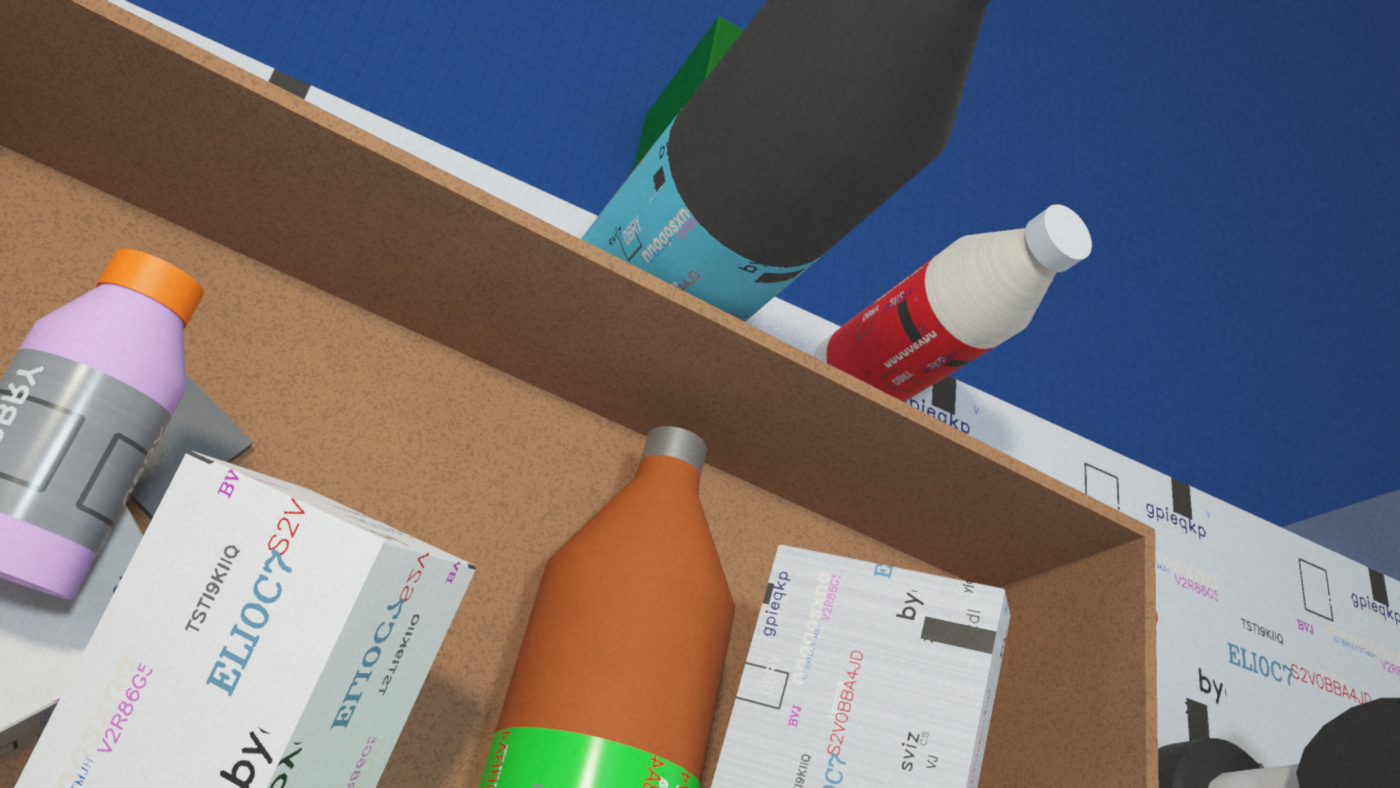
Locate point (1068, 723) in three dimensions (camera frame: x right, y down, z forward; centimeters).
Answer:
(18.6, 16.7, 55.8)

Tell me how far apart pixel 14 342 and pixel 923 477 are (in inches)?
16.34

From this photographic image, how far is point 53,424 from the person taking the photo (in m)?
0.330

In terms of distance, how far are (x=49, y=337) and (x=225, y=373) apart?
0.153 meters

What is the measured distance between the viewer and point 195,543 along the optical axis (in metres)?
0.335

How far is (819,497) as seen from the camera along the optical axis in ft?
1.977

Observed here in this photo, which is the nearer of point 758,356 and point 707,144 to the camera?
point 707,144

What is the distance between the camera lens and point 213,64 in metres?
0.416

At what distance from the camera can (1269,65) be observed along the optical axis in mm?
3213

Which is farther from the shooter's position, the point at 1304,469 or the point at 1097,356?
the point at 1304,469

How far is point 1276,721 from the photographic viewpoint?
74.0 centimetres

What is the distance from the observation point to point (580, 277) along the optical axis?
0.477 metres

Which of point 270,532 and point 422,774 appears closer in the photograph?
point 270,532

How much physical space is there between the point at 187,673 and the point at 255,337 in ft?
0.710

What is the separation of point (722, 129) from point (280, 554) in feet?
0.729

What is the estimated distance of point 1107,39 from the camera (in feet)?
9.270

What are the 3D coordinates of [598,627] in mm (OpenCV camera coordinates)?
(-41, 94, 444)
